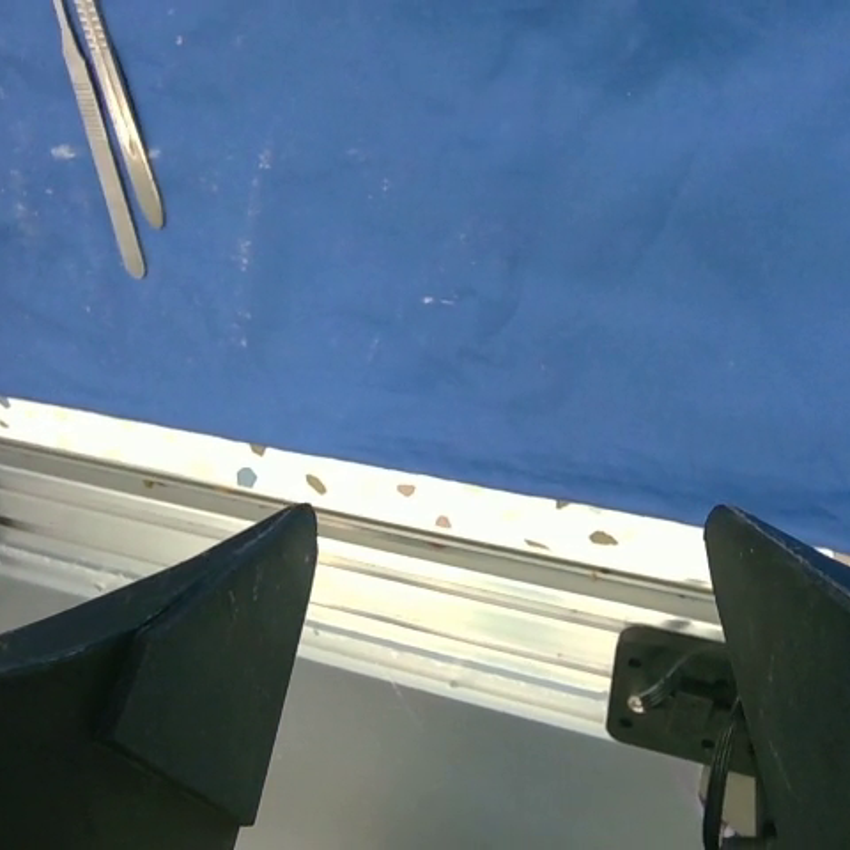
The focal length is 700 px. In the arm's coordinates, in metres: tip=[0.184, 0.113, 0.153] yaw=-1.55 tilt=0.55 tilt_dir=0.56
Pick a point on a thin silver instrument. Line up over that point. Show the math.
Thin silver instrument: pixel (75, 66)
Where the gripper would land: (622, 345)
Offset right in the image: about -0.231 m
Offset up in the image: about 0.103 m
Image right, in the arm's axes = (cos(yaw), sin(yaw)) = (cos(-1.55), sin(-1.55)) = (0.021, -1.000)
Image up, in the arm's axes = (-sin(yaw), cos(yaw)) = (1.000, 0.021)
Move = offset right * image right + offset up * image up = -0.231 * (0.021, -1.000) + 0.103 * (1.000, 0.021) = (0.098, 0.233) m
Target = tip + move = (0.184, 0.113) + (0.098, 0.233) = (0.282, 0.346) m
Distance to move = sqrt(0.098^2 + 0.233^2) = 0.253 m
Lined up before the move (within 0.02 m)? 0.253 >= 0.02, so no
